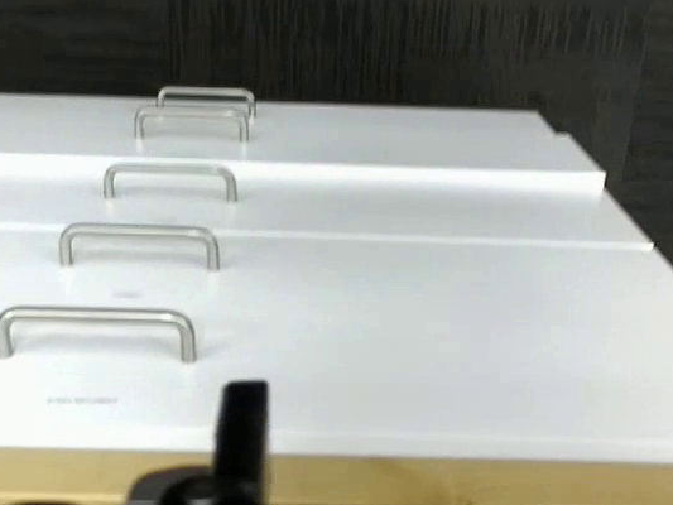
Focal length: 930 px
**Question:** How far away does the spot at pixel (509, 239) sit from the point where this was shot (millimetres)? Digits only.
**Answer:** 735

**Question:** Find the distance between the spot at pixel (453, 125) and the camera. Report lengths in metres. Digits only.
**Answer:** 1.045

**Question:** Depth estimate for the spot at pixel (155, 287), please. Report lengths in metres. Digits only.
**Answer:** 0.617

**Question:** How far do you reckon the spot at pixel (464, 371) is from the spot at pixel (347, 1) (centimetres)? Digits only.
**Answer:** 77.6

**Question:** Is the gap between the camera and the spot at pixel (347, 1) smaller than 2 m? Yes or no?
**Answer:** Yes

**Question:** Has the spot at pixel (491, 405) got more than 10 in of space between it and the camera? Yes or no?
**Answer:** Yes

